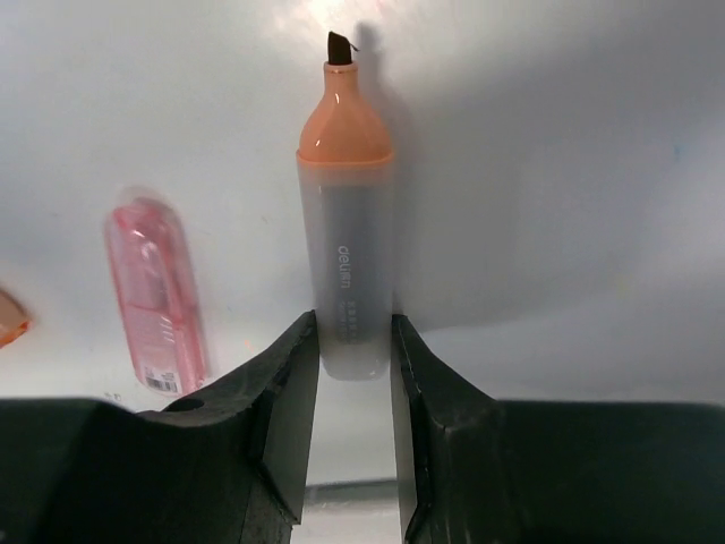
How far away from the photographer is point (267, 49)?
0.106 meters

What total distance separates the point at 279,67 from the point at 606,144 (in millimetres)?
80

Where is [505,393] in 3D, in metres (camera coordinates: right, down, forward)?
(0.047, 0.044, 0.156)

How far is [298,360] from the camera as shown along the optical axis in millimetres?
106

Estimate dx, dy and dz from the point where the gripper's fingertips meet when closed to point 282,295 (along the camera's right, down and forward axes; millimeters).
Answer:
(-25, -10, 2)

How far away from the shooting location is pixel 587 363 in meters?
0.141

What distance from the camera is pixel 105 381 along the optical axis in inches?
8.13

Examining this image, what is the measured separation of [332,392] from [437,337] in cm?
5.4

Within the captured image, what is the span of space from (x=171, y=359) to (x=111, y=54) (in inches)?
4.08

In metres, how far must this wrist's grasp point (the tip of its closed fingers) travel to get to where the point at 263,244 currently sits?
0.040

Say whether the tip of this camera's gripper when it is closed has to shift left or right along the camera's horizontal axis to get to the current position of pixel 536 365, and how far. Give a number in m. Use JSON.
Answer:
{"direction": "right", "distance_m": 0.060}

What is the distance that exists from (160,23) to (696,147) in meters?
0.130

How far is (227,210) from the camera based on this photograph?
0.446 ft

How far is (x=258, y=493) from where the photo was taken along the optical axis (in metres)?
0.069

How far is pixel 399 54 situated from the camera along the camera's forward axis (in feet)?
0.332

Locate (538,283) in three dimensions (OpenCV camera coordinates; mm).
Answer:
(48, 4, 128)

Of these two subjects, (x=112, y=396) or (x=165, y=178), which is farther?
(x=112, y=396)

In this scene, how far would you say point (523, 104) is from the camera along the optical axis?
0.102m

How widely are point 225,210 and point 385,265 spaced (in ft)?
0.174

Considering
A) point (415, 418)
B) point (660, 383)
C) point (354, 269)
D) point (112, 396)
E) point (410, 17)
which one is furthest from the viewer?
point (112, 396)

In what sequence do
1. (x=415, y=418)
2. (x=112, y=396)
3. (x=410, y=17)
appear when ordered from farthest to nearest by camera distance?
1. (x=112, y=396)
2. (x=410, y=17)
3. (x=415, y=418)

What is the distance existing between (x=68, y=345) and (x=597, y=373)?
0.215 metres

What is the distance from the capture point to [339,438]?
0.193m

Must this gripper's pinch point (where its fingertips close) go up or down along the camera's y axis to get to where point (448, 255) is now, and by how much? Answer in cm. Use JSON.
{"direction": "up", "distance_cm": 2.3}

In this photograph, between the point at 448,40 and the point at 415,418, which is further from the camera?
the point at 448,40

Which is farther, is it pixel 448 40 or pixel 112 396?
pixel 112 396

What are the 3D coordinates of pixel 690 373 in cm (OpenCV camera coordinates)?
(9.8, 3.2, 13.5)
